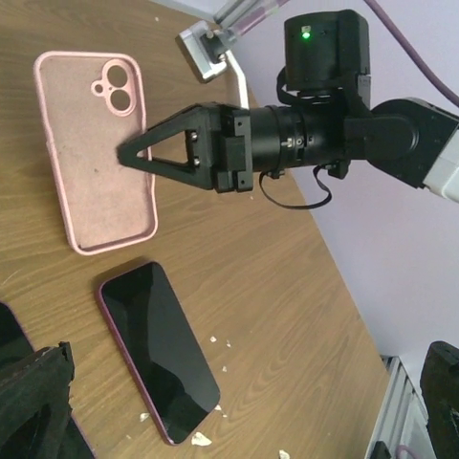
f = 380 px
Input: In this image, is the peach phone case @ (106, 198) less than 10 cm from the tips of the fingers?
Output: No
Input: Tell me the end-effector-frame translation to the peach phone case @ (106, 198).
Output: Left by 11.2 cm, then down by 3.4 cm, then forward by 21.7 cm
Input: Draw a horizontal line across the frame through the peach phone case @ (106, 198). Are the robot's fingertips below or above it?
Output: Below
